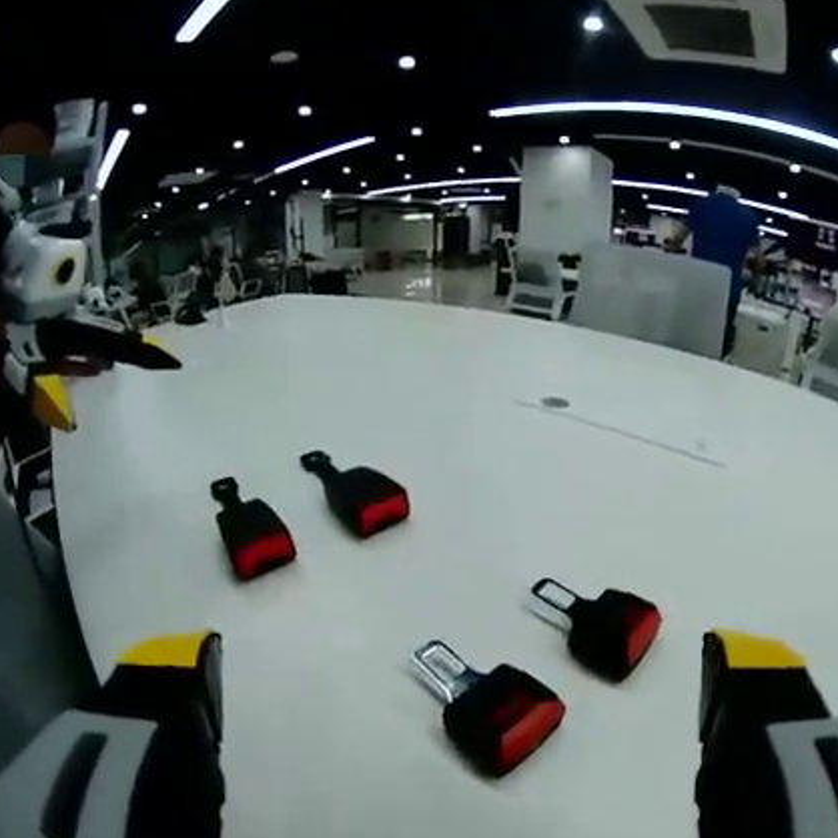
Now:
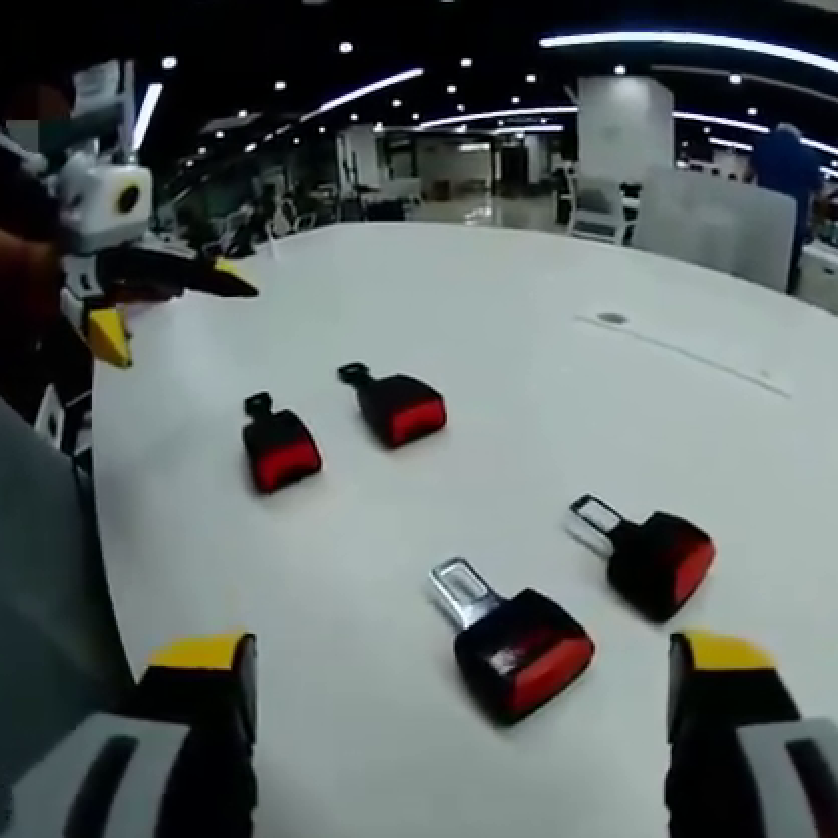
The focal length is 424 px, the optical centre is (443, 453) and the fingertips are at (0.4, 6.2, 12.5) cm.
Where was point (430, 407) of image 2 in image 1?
[395, 501]
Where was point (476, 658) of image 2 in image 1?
[463, 725]
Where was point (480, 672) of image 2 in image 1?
[468, 737]
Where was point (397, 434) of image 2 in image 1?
[366, 525]
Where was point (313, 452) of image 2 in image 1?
[288, 541]
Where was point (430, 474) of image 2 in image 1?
[399, 562]
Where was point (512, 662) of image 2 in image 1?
[497, 726]
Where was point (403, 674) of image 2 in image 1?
[398, 744]
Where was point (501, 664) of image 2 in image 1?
[487, 728]
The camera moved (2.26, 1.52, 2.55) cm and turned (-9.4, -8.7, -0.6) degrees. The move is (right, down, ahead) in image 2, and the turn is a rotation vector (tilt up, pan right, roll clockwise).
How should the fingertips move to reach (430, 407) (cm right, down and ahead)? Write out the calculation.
In image 1: (395, 501)
Lens distortion: small
Corrected for the turn = (395, 501) rotated by (9.4, 8.7, 0.6) degrees = (460, 431)
Shift in x = 460 - 430 = 30 px
Pixels from centre = 460 - 443 = 17 px
Depth = (focal length * move right - pixels from centre * move ahead) / shift = (424 * 2.26 - 17 * 2.55) / 30 = (958.24 - 43.35) / 30 = 914.89 / 30 = 30.5 cm
Right of the camera = (x - centre x) * depth / focal length = (430 - 443) * 30.5 / 424 = -0.9 cm
Down from the camera = (y - centre y) * depth / focal length = (407 - 453) * 30.5 / 424 = -3.3 cm
From the fingertips = (right, down, depth) - fingertips = (-0.9, -3.3, 30.5) - (0.4, 6.2, 12.5) = (-1.3, -9.5, 18.0) cm
Is that point where the fingertips would close? no
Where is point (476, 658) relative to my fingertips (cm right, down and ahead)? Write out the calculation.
In image 1: (463, 725)
Lens distortion: significant, but it mostly cancels in the depth
Corrected for the turn = (463, 725) rotated by (9.4, 8.7, 0.6) degrees = (522, 640)
Shift in x = 522 - 476 = 46 px
Pixels from centre = 522 - 443 = 79 px
Depth = (focal length * move right - pixels from centre * move ahead) / shift = (424 * 2.26 - 79 * 2.55) / 46 = (958.24 - 201.45) / 46 = 756.79 / 46 = 16.5 cm
Right of the camera ~ 1.4 cm
Down from the camera ~ 8.7 cm
From the fingertips = (right, down, depth) - fingertips = (1.4, 8.7, 16.5) - (0.4, 6.2, 12.5) = (1.0, 2.5, 4.0) cm
Is that point where the fingertips would close? no
